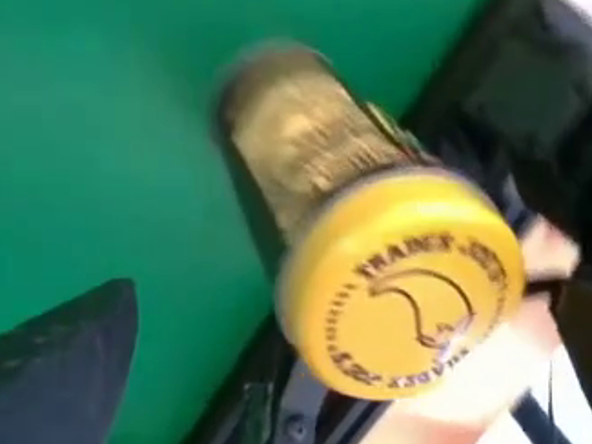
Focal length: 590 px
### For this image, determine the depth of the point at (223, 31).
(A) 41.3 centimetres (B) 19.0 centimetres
(B)

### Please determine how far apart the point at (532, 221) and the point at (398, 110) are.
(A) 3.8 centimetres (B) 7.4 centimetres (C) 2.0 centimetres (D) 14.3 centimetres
(B)

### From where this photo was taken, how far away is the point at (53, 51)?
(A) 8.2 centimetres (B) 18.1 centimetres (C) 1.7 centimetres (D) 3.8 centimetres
(B)

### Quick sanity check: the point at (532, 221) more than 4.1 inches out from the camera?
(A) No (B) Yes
(B)

